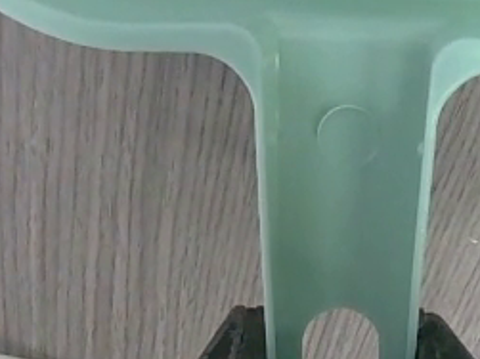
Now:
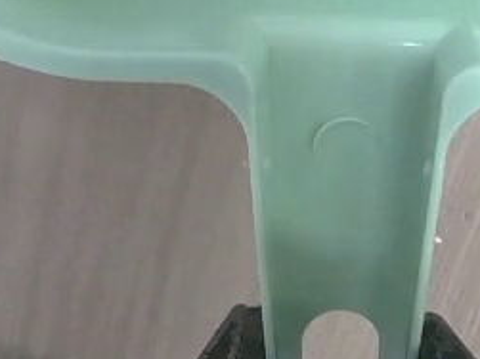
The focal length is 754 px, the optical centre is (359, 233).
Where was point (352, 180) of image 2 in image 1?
moved
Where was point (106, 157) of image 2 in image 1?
[23, 40]
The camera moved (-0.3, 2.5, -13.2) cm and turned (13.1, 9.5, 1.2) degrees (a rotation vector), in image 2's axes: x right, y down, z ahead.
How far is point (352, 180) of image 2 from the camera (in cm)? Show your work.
Match in image 1: it moved, so can't triangulate
Depth ≈ 10.3 cm
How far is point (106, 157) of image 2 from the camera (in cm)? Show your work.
Match in image 1: (23, 40)
Lens distortion: small
With the camera's turn undone = (23, 40) rotated by (-13.1, -9.5, -1.2) degrees = (-129, 216)
Parallax in x = -129 - 106 = -235 px
Pixels from centre = -129 - 359 = -488 px
Depth = (focal length · move right - pixels from centre · move ahead) / parallax = (754 · (-0.3) - (-488) · (-13.2)) / (-235) = (-226.2 - 6441.6) / (-235) = -6667.8 / (-235) = 28.4 cm
